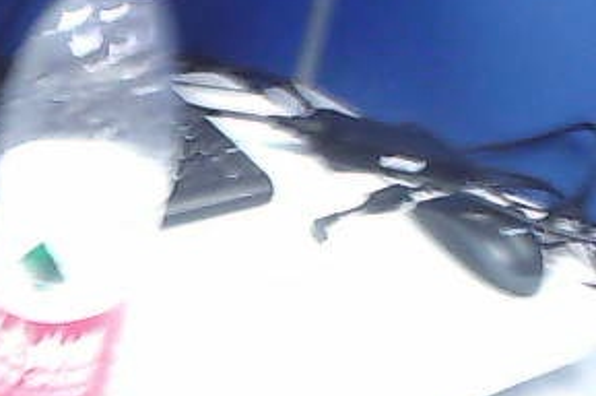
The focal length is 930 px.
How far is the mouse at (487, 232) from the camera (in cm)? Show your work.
True span ≈ 4.4 cm
Edge pixels: (464, 263), (504, 211)
Span in the image = √((504 − 464)² + (263 − 211)²) = 66 px
Distance from the camera = focal length × true span / span in the image = 930 × 4.4 / 66 = 62.0 cm
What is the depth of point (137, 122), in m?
0.308
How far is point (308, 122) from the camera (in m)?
0.710
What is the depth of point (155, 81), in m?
0.312
